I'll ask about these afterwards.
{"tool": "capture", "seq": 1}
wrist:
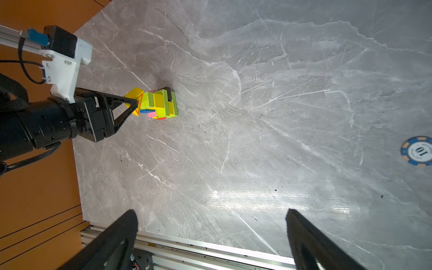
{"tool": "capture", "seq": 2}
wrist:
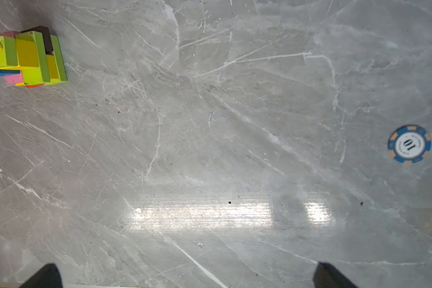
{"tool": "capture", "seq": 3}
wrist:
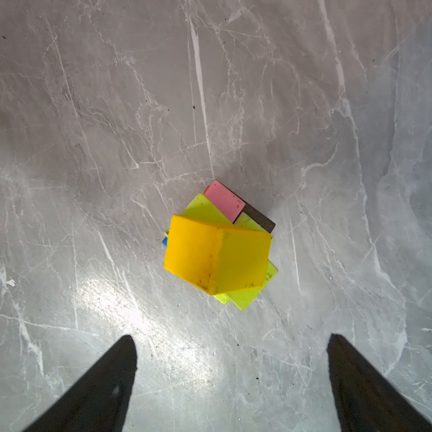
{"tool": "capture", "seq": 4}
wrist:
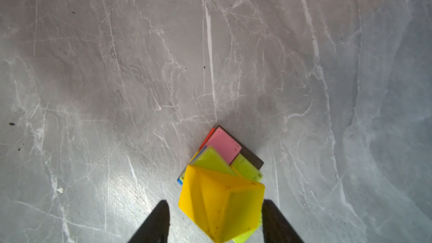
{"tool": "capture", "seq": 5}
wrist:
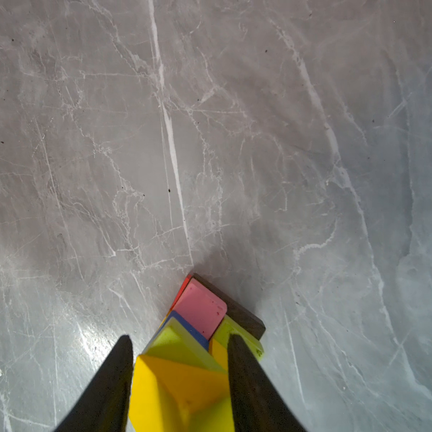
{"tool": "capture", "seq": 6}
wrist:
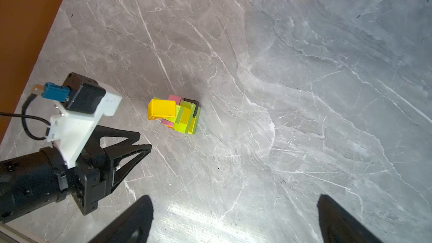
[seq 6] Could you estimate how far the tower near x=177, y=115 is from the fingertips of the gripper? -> approx. 9.1 in
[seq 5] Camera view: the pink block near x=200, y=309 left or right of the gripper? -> right
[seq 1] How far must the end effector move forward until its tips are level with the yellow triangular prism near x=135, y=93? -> approx. 10.2 in
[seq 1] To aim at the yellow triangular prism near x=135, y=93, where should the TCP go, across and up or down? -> left: 6.1 in, then up: 0.4 in
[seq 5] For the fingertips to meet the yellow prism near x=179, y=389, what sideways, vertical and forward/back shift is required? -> right: 0.0 in, then down: 0.5 in, then back: 0.3 in
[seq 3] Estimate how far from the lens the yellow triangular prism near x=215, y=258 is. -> approx. 4.2 in
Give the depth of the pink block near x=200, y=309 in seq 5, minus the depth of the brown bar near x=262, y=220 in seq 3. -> -1.5 in
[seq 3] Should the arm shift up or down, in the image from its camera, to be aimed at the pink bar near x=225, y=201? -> up
